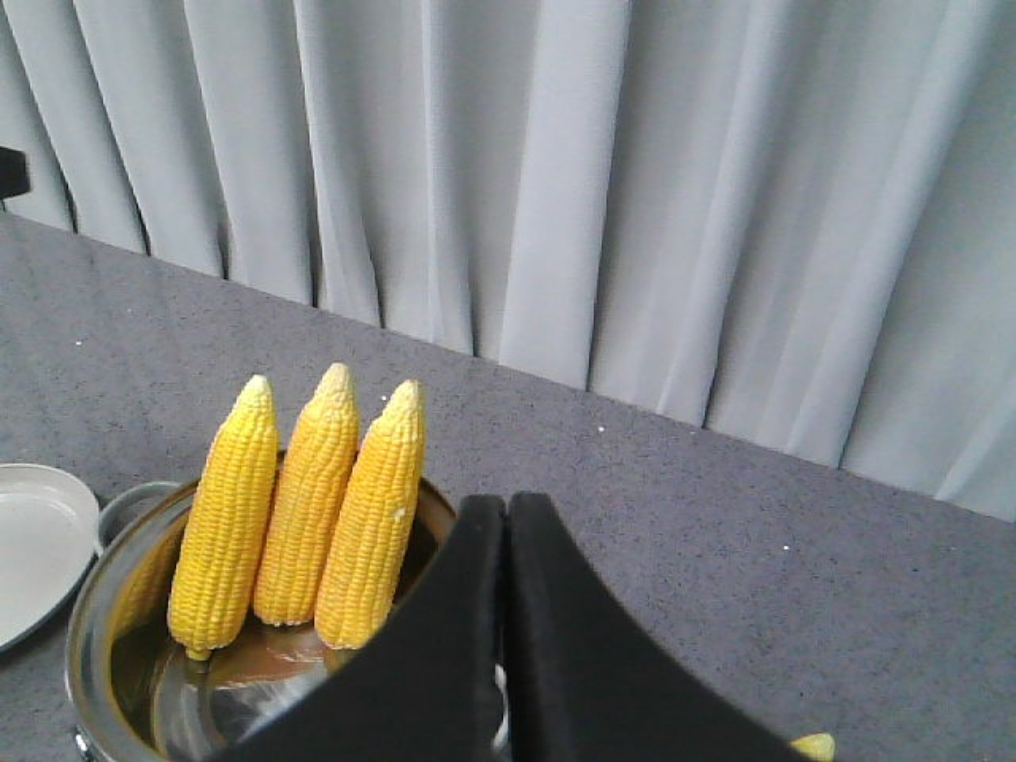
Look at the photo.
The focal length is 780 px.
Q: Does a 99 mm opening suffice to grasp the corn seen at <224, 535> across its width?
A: Yes
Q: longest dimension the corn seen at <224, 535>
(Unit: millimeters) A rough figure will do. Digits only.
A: 182
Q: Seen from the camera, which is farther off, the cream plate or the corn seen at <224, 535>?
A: cream plate
